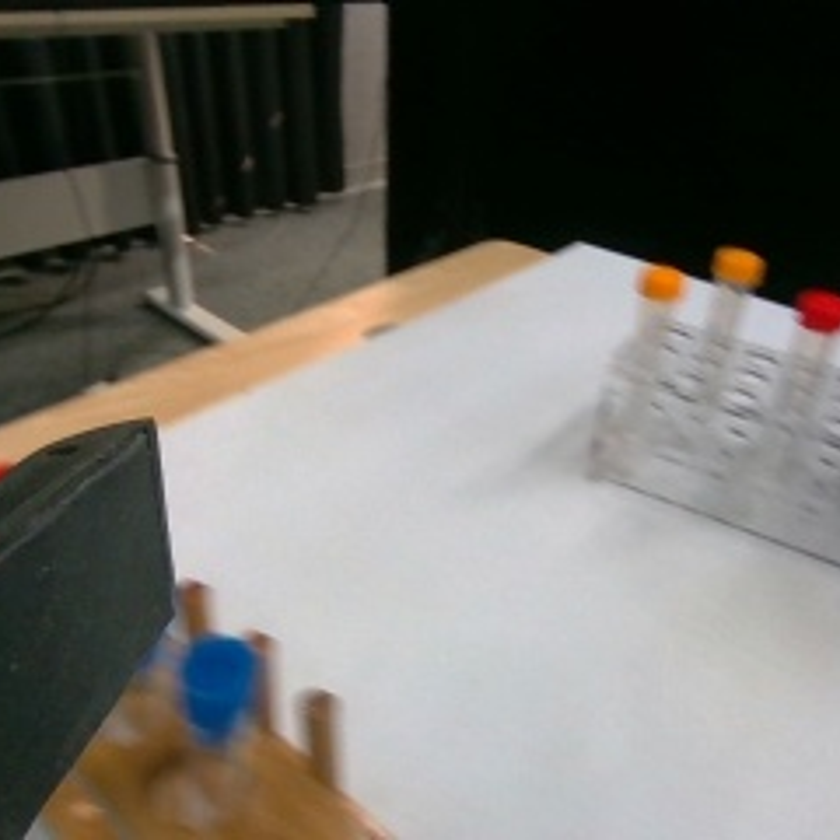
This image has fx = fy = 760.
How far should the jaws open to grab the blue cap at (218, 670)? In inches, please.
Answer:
About 0.5 in across.
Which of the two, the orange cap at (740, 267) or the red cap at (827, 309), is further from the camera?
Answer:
Looks like the orange cap.
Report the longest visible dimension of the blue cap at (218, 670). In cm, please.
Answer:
It's 2.1 cm long.
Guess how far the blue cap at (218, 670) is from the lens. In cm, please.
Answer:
About 15.6 cm from the camera.
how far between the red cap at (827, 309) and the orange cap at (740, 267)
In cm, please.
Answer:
Approximately 6.9 cm.
